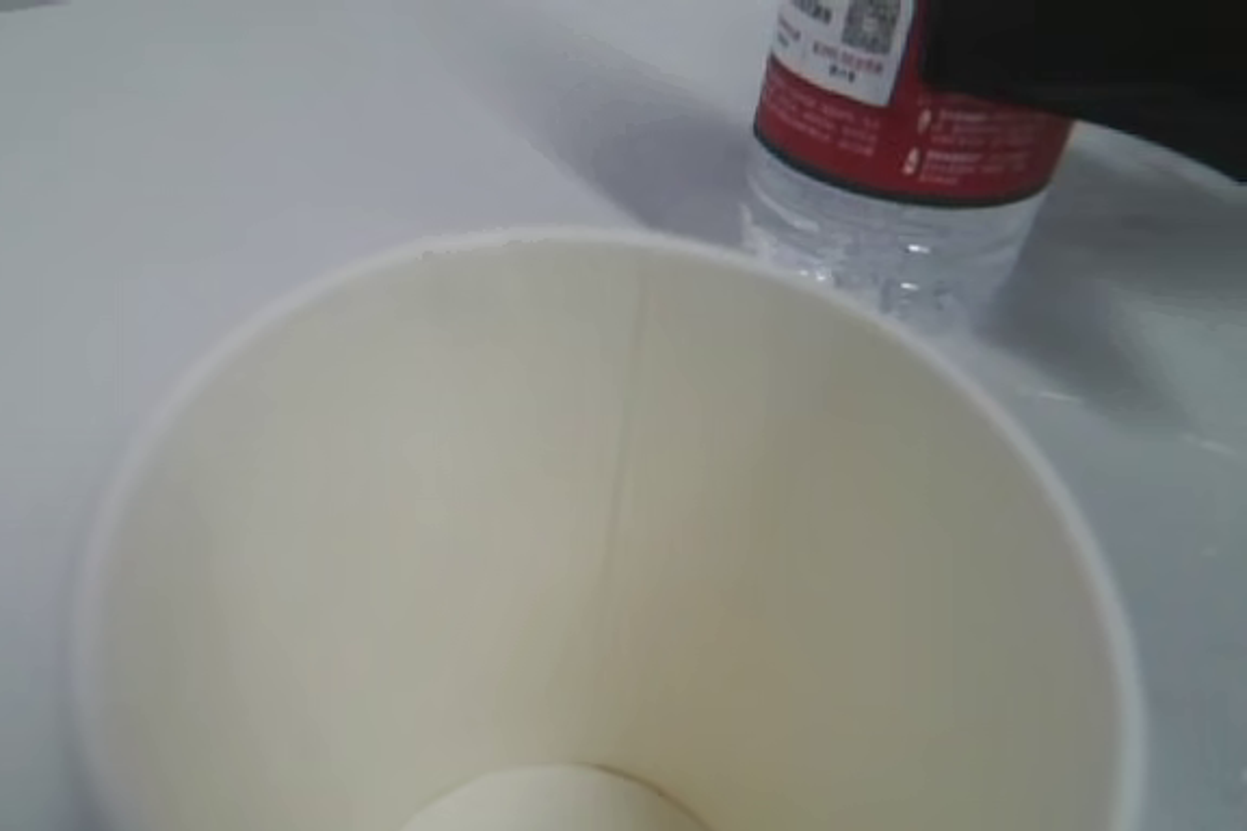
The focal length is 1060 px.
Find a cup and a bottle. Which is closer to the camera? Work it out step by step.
Cup: at (600, 648), depth ≈ 14.1 cm
Bottle: at (893, 189), depth ≈ 22.1 cm
Comparison: 14.1 < 22.1
Answer: cup
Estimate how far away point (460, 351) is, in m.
0.11
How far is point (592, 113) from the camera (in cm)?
32.2
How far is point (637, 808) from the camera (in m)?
0.15
